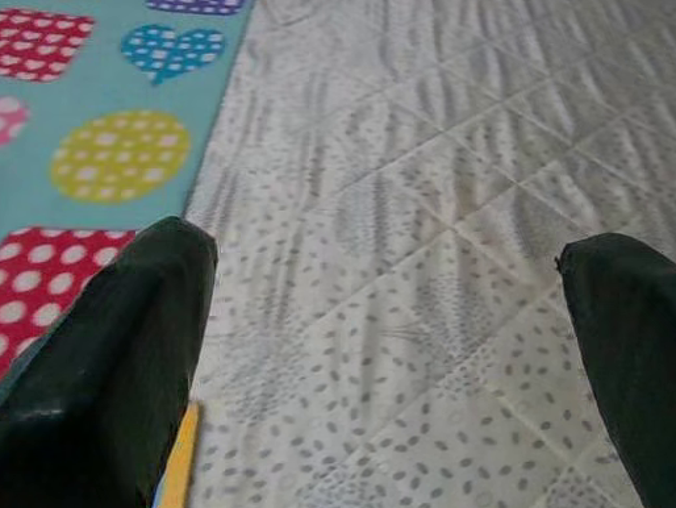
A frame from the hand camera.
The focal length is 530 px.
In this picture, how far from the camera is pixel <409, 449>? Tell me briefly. Maybe 38.0 centimeters.
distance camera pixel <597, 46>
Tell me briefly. Looks like 71.5 centimeters.
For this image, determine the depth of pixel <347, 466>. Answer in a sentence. It's about 37.2 centimeters away.
